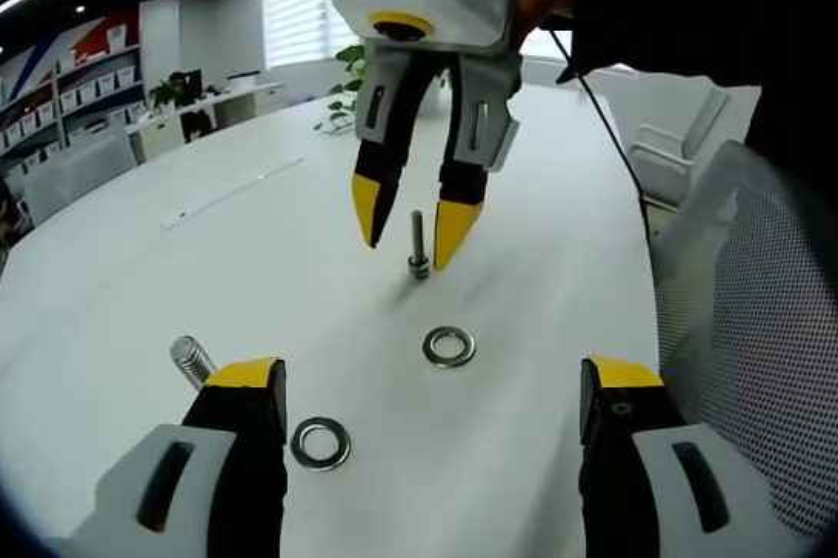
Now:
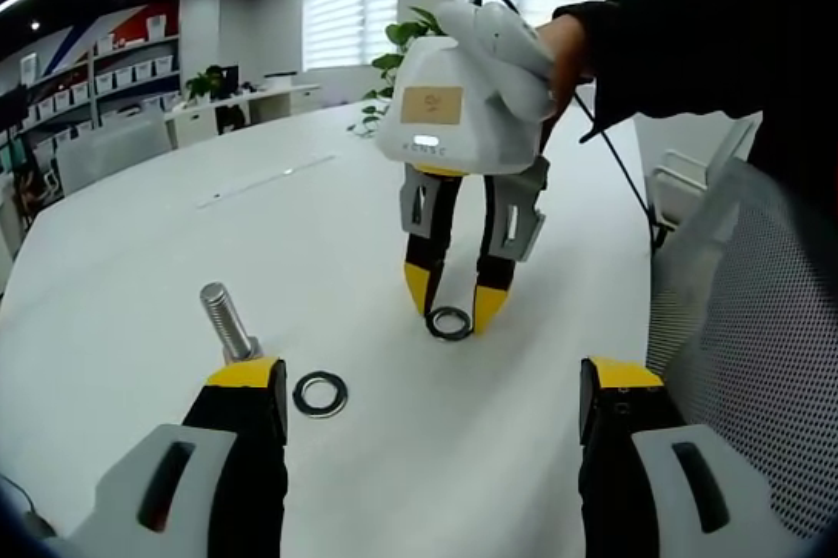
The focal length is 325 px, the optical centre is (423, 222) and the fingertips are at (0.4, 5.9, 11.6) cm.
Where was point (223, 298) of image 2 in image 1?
[196, 354]
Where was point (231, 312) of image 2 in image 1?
[205, 363]
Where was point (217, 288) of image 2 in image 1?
[188, 344]
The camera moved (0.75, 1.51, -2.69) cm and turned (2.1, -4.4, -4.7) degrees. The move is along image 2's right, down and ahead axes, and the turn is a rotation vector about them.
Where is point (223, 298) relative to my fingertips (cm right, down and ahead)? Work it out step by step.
Same point in image 1: (196, 354)
Lens distortion: too large to triangulate
Depth ≈ 16.4 cm
Right of the camera ≈ -11.9 cm
Down from the camera ≈ 4.6 cm
From the fingertips = (right, down, depth) - fingertips = (-11.9, 4.6, 16.4) - (0.4, 5.9, 11.6) = (-12.3, -1.3, 4.8) cm
Between the fingers? no
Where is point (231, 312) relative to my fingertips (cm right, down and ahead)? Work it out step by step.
Same point in image 1: (205, 363)
Lens distortion: too large to triangulate
Depth ≈ 17.1 cm
Right of the camera ≈ -11.9 cm
Down from the camera ≈ 5.6 cm
From the fingertips = (right, down, depth) - fingertips = (-11.9, 5.6, 17.1) - (0.4, 5.9, 11.6) = (-12.3, -0.3, 5.5) cm
Between the fingers? no
